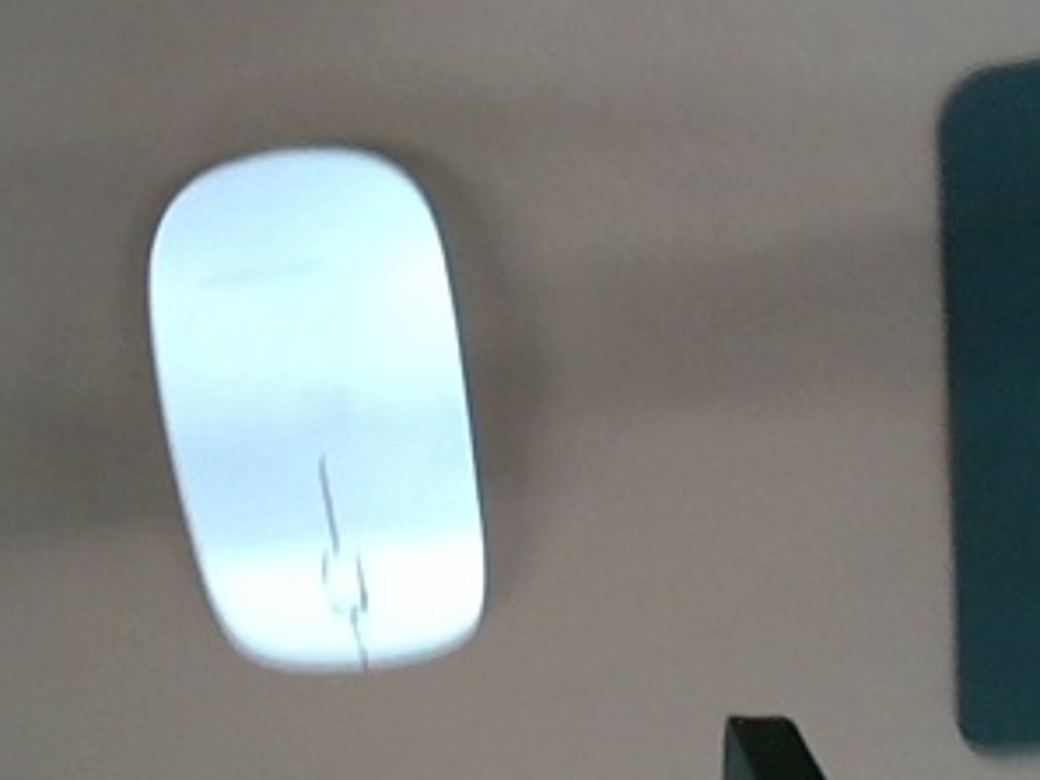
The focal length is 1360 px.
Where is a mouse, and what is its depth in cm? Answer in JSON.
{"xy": [299, 271], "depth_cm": 25.8}
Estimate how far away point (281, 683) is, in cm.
30.0
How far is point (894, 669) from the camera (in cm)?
29.8
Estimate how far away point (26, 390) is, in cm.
27.8
